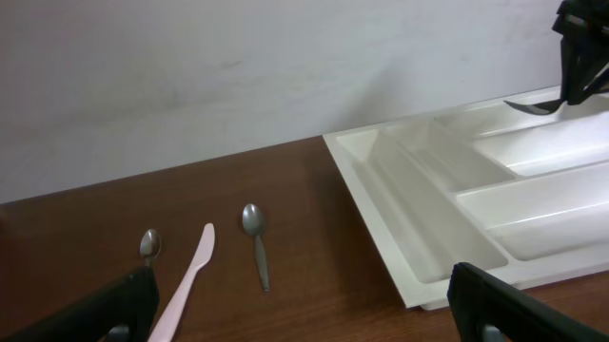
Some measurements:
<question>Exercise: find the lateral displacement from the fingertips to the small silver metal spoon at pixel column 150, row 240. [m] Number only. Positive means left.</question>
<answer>+0.202</answer>
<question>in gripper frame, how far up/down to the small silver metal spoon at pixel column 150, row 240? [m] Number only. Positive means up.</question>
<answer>-0.186</answer>
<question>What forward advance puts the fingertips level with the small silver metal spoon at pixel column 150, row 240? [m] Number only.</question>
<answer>0.249</answer>
